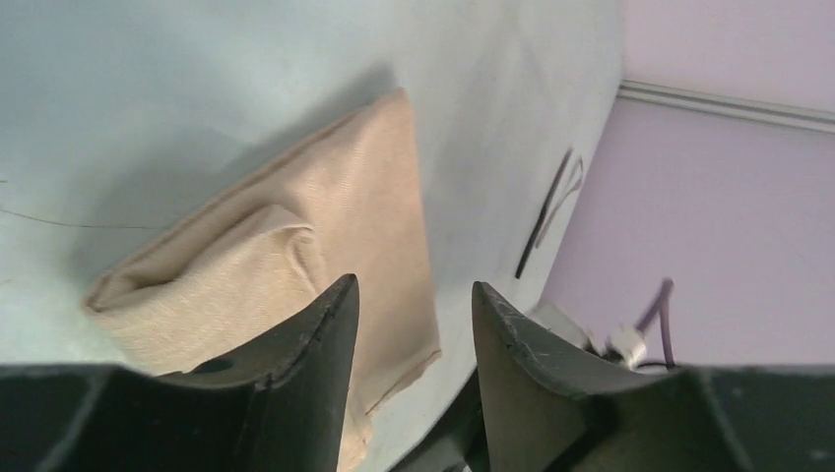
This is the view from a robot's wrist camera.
Distance, please: fingertips to the cloth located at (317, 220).
Estimated at 7.2 cm.
